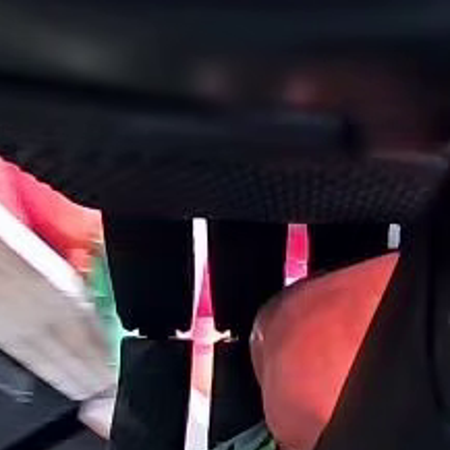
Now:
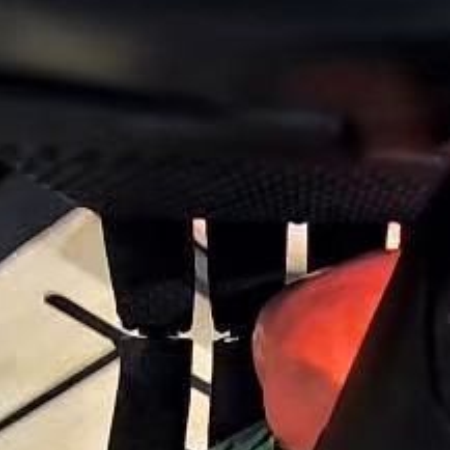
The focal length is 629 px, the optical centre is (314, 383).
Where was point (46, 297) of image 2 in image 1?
out of view
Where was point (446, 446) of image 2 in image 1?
on the gripper
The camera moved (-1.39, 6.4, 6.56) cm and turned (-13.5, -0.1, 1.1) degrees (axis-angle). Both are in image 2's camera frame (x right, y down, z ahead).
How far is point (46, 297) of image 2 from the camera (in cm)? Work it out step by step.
Same point in image 1: out of view, so can't triangulate
Depth by eye ≈ 43.1 cm
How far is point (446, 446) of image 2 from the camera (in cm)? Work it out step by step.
Same point in image 1: it moves with the camera, so can't triangulate
Depth by eye ≈ 6.1 cm
